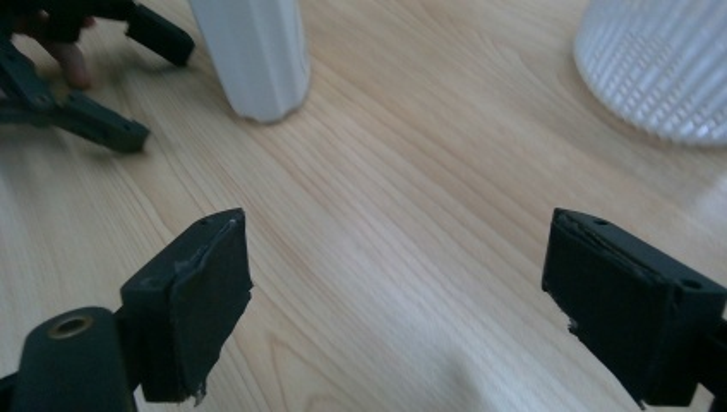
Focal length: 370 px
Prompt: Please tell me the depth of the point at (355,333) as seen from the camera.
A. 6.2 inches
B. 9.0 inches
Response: A.

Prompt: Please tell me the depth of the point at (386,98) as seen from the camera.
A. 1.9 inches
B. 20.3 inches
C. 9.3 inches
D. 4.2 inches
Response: C.

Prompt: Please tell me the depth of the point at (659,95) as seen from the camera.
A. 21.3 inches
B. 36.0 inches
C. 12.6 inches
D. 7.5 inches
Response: D.

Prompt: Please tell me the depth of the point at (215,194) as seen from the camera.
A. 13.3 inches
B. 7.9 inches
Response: B.

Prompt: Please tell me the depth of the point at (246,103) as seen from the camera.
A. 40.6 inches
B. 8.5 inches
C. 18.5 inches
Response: B.

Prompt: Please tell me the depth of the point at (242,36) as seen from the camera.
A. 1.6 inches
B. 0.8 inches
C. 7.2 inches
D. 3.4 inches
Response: C.

